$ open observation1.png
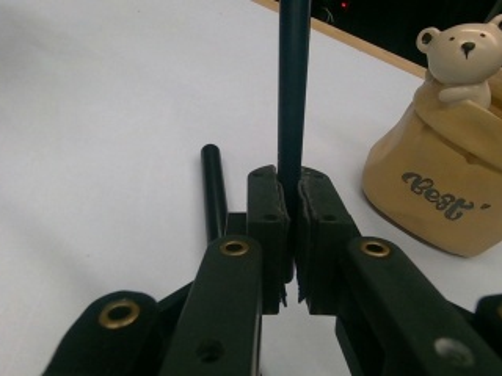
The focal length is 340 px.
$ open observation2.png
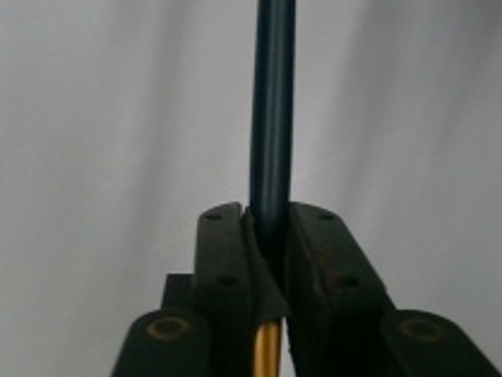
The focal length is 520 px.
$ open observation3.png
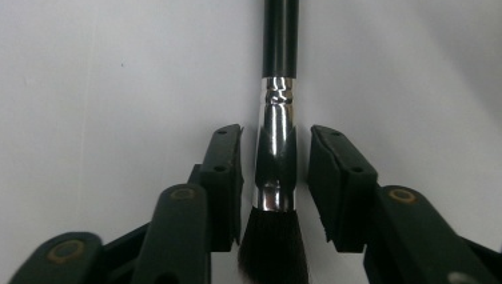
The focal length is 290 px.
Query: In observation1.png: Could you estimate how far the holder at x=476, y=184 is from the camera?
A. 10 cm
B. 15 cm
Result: B. 15 cm
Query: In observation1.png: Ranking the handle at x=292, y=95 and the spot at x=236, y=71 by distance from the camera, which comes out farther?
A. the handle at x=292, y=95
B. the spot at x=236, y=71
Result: B. the spot at x=236, y=71
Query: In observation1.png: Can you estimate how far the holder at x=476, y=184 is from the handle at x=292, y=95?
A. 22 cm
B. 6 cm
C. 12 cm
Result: C. 12 cm
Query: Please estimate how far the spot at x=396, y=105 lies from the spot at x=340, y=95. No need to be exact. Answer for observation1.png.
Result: 5 cm.
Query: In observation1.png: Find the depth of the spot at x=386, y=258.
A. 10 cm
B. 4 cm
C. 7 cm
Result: C. 7 cm
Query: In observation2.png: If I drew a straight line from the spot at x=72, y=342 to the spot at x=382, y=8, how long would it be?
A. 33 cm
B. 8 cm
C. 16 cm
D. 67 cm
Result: C. 16 cm
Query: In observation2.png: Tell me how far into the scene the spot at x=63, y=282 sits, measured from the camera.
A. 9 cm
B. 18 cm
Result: B. 18 cm
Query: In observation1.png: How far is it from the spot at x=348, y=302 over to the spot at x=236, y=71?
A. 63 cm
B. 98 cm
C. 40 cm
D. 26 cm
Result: D. 26 cm
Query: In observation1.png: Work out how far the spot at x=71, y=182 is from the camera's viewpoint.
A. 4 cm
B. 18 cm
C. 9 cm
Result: B. 18 cm
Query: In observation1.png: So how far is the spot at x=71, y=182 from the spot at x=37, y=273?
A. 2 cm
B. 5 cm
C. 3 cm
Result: B. 5 cm
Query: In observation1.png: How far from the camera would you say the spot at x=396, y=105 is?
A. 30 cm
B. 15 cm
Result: A. 30 cm
